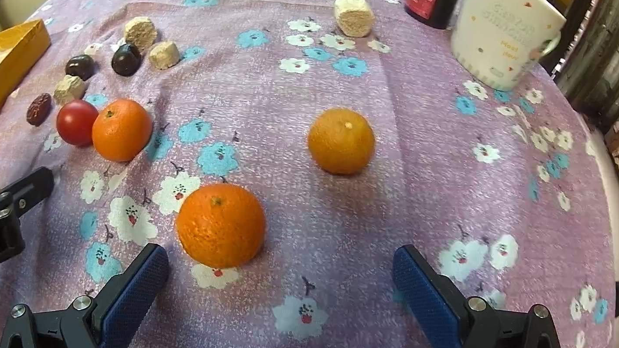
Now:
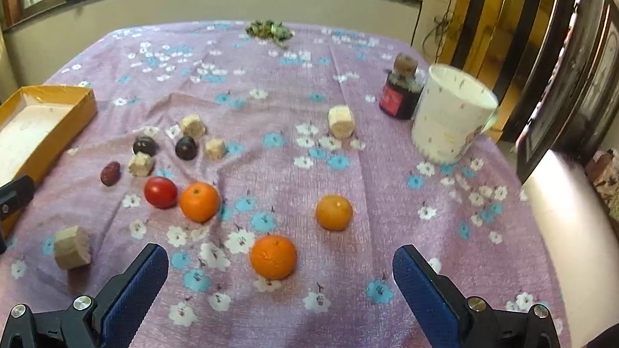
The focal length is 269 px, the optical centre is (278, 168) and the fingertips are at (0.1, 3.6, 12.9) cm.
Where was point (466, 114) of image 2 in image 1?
[533, 17]
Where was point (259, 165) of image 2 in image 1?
[226, 71]
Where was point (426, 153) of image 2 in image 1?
[475, 70]
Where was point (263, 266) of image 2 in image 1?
[193, 245]
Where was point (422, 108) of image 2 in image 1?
[467, 4]
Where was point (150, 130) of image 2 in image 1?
[92, 47]
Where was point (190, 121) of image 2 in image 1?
[134, 24]
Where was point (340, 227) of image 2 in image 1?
[351, 169]
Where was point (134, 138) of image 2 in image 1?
[69, 60]
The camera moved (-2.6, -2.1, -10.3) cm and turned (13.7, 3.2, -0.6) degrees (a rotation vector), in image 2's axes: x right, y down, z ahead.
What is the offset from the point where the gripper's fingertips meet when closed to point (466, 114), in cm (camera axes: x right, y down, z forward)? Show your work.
Same point in image 1: (533, 17)
Lens distortion: too large to triangulate
Depth by eye ≈ 23.9 cm
Right of the camera ≈ 20.7 cm
Down from the camera ≈ -5.9 cm
Offset = (right, down, depth) - fingertips = (20.7, -5.9, 23.9) - (0.1, 3.6, 12.9) = (20.6, -9.5, 11.0) cm
Would the fingertips close on that exact spot? no
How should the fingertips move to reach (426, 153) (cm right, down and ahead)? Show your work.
Same point in image 1: (475, 70)
Lens distortion: too large to triangulate
Depth by eye ≈ 30.7 cm
Right of the camera ≈ 19.0 cm
Down from the camera ≈ -1.8 cm
Offset = (right, down, depth) - fingertips = (19.0, -1.8, 30.7) - (0.1, 3.6, 12.9) = (18.9, -5.4, 17.8) cm
Would the fingertips close on that exact spot? no
